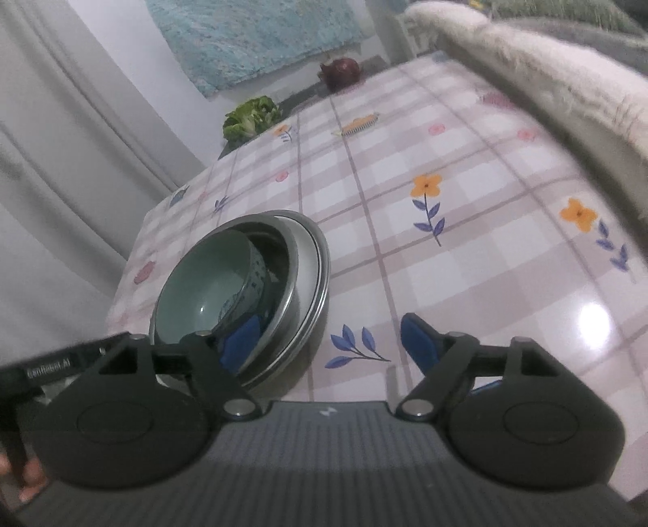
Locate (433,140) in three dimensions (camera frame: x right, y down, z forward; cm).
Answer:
(12.0, -12.2, 31.8)

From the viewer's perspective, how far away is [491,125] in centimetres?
28.7

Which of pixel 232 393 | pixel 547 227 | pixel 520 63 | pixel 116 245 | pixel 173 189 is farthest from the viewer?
pixel 173 189

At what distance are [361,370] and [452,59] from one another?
536 mm

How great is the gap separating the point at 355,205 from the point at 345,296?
10.6cm

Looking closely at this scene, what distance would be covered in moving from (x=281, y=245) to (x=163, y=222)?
1.578 ft

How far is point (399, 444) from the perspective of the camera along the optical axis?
45 millimetres

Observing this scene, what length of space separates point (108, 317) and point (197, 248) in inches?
15.57

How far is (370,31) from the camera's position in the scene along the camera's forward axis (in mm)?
1703

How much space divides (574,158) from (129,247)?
1820mm

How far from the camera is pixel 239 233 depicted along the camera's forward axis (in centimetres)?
24.7

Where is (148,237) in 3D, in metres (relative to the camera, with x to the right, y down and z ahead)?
(-0.399, -0.020, 0.587)

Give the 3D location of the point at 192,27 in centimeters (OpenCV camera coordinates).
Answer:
(-95.1, -152.8, 153.4)

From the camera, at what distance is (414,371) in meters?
0.18

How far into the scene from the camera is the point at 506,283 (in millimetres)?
184

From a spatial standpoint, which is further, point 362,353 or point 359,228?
point 359,228

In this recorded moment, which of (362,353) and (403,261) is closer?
(362,353)

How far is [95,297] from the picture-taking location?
3.607 feet

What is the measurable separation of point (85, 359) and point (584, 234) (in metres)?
0.38

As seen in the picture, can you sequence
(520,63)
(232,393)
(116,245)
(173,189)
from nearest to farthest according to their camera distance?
(232,393)
(520,63)
(116,245)
(173,189)

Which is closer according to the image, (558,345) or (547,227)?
(558,345)

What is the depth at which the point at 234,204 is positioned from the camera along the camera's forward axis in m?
0.45

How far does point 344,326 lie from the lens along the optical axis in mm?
230
